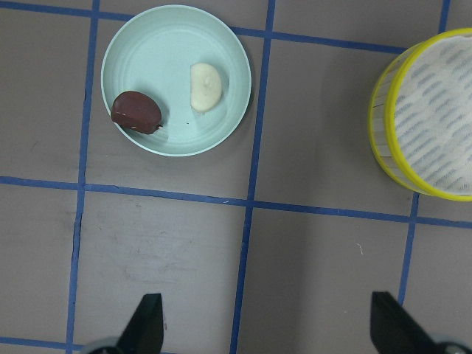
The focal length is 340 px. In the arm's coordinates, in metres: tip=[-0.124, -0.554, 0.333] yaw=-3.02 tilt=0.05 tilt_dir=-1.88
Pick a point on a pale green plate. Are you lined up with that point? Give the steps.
Pale green plate: at (151, 54)
Going straight down, the gripper lands at: (241, 204)
Offset right in the image ≈ -0.123 m
Offset up in the image ≈ 0.211 m
Image right, in the arm's axes = (cos(yaw), sin(yaw)) = (cos(-3.02), sin(-3.02)) = (-0.993, -0.121)
Image up, in the arm's axes = (-sin(yaw), cos(yaw)) = (0.121, -0.993)
Move = offset right · image right + offset up · image up = -0.123 · (-0.993, -0.121) + 0.211 · (0.121, -0.993) = (0.148, -0.195) m
New position = tip + move = (-0.124, -0.554) + (0.148, -0.195) = (0.024, -0.749) m
Length of the move = √(0.148² + (-0.195)²) = 0.245 m
Lined up (within 0.02 m)? 0.245 ≥ 0.02, so no
